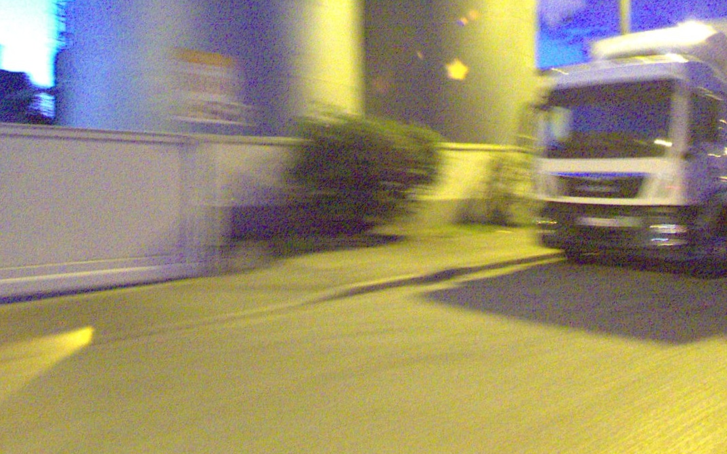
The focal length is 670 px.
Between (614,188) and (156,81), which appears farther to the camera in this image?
(156,81)

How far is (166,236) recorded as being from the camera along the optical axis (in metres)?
8.85

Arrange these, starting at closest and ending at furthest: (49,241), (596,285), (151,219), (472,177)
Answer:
(49,241) → (151,219) → (596,285) → (472,177)

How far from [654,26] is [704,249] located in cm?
404

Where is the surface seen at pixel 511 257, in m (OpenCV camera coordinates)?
(2.29, 0.44, 11.25)

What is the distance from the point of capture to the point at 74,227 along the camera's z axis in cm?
781

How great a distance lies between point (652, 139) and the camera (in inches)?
398

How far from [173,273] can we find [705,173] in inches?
298

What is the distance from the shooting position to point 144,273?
338 inches

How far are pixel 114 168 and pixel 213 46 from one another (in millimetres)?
4976

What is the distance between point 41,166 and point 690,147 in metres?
8.53

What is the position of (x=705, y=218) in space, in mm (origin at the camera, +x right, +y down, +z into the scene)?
(4720, -152, 10291)

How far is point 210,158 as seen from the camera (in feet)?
34.6

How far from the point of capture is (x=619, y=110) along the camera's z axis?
1169 cm

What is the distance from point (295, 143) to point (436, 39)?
26.0ft

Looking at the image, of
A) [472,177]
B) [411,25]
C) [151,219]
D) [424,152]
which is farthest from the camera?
[411,25]

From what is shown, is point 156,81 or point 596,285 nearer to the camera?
point 596,285

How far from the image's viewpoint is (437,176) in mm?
13120

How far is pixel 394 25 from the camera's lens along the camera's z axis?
59.5 feet

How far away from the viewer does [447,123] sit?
1831 centimetres

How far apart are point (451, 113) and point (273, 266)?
10142mm

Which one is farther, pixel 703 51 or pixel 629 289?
pixel 703 51

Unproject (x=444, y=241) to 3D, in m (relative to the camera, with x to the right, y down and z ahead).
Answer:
(1.39, 0.23, 12.41)
